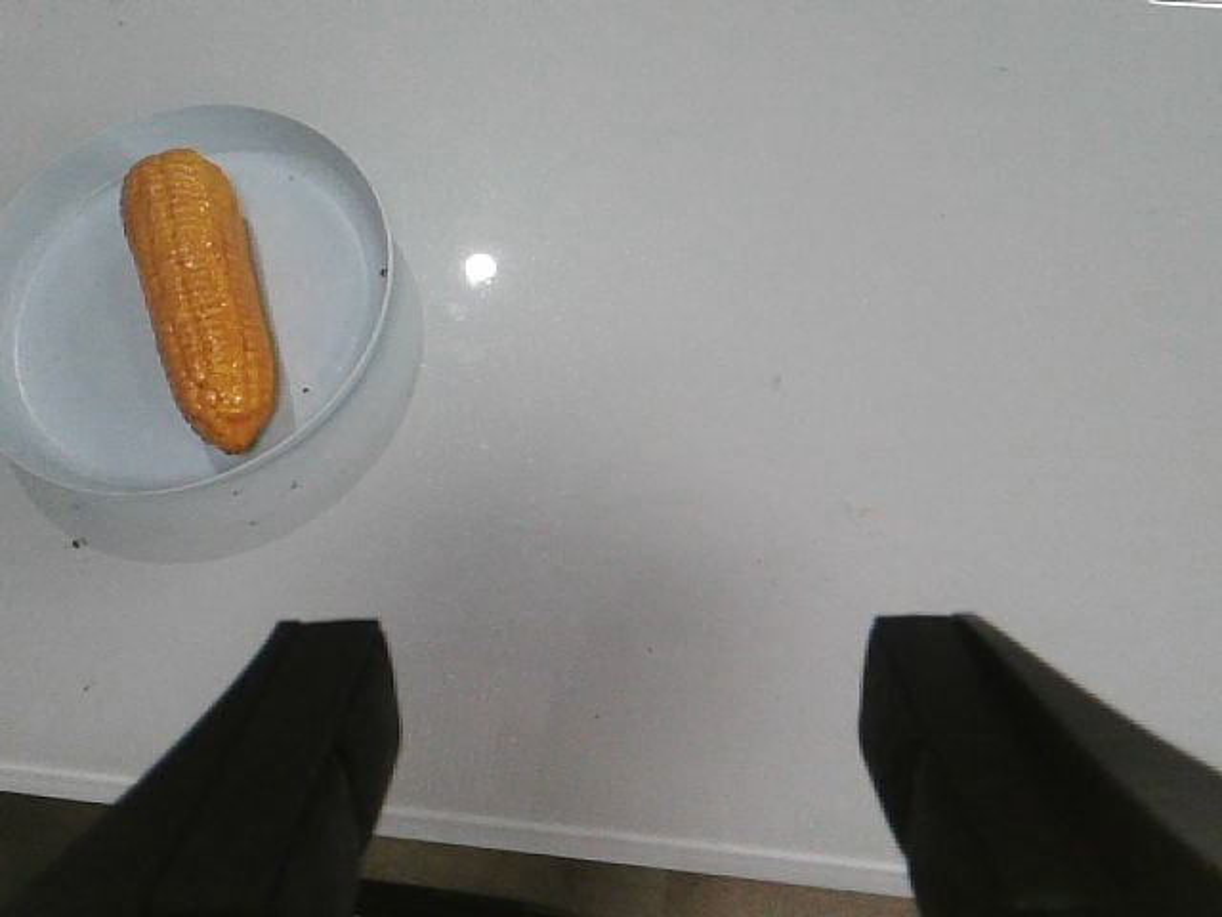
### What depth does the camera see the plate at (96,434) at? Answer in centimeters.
39.1 centimeters

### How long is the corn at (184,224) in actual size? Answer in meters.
0.128 meters

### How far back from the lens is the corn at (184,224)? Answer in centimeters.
37.5 centimeters

